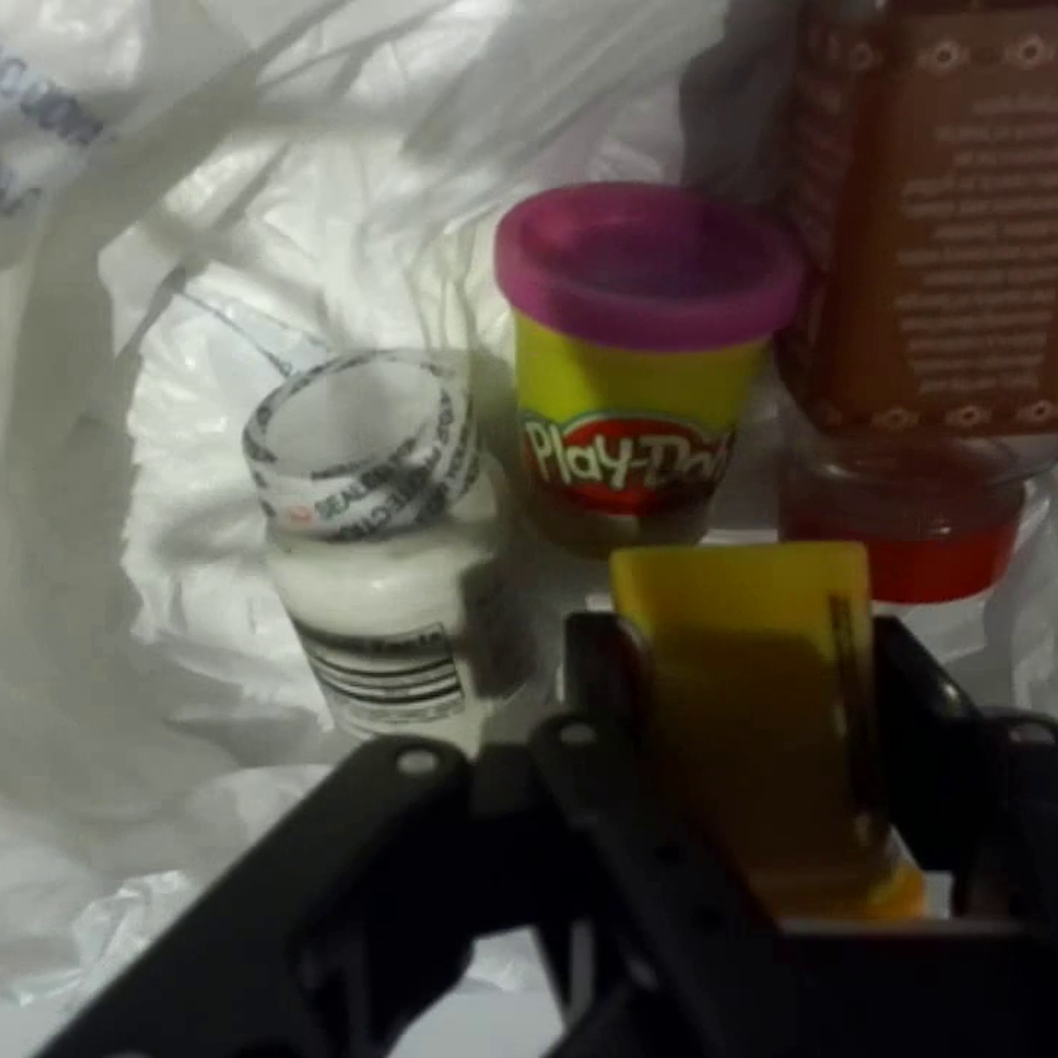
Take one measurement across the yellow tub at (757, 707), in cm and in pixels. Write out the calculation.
True size ~ 2.9 cm
Edges: (663, 752), (873, 717)
Apparent size = sqrt((873 - 663)**2 + (752 - 717)**2) = 213 px
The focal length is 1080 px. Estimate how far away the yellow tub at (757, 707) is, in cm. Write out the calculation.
Depth = focal length * true size / apparent size = 1080 * 2.9 / 213 = 14.7 cm
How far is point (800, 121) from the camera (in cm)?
17.7
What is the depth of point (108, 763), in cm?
21.3
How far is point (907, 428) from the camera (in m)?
0.179
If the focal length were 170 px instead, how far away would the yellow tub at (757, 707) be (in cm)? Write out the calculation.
Depth = focal length * true size / apparent size = 170 * 2.9 / 213 = 2.3 cm
